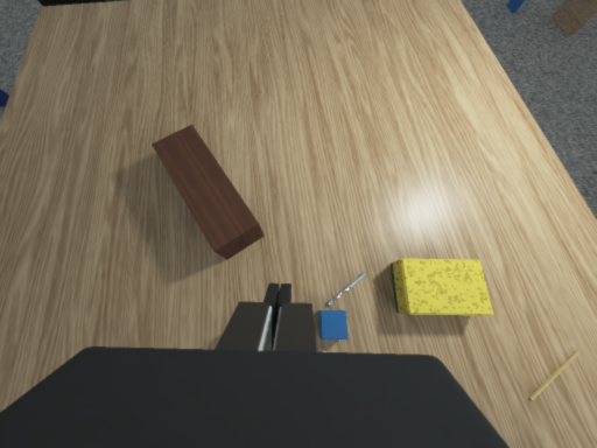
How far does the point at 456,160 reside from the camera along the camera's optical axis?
0.34m

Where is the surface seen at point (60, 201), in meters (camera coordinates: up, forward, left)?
(0.031, 0.304, 0.322)

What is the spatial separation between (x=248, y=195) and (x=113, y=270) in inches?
7.40

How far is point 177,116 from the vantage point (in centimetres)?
35.4

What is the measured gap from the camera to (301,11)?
444mm

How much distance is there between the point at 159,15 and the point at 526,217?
2.331ft

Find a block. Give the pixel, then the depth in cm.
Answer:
(208, 193), 25.6 cm

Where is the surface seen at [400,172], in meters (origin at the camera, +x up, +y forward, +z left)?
(0.075, 0.327, -0.148)

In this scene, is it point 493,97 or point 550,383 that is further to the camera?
point 493,97

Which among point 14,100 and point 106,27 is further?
point 106,27

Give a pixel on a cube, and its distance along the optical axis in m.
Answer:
[332, 324], 0.234 m

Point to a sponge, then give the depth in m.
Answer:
(440,287), 0.243 m

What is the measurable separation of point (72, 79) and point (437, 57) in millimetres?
633

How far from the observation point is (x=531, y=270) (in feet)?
0.93

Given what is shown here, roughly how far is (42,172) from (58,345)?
24.0 cm

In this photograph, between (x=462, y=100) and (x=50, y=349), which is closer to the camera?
(x=50, y=349)

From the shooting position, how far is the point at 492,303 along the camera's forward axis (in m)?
0.27

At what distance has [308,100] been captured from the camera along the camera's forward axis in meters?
0.37

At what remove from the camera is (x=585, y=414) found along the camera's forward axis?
0.23m

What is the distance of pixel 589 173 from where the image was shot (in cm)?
128.6
